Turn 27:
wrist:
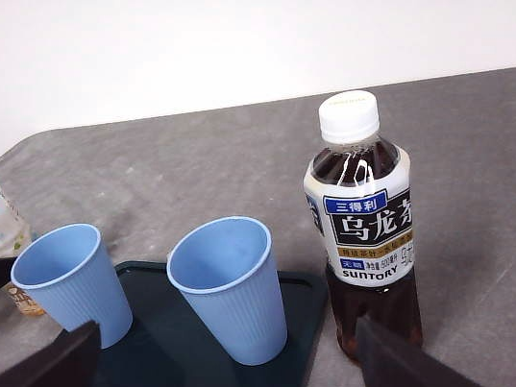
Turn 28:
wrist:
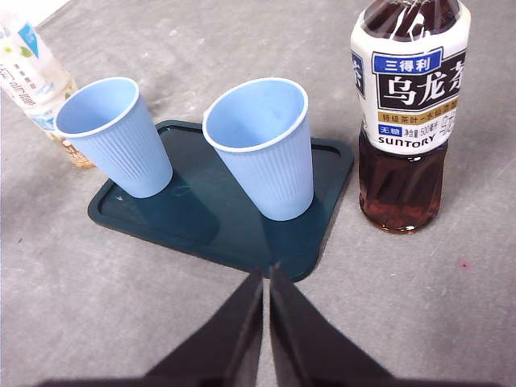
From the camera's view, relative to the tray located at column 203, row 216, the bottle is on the right.
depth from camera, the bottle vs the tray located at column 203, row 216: closer
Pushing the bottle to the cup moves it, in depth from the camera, farther
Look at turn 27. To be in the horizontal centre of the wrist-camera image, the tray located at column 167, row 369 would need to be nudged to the right.
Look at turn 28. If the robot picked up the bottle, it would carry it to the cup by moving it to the left in the frame.
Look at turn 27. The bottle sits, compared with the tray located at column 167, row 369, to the right in the photo.
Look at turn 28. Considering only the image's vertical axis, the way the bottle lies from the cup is up.
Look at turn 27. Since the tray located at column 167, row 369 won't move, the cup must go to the right in the image to meet it.
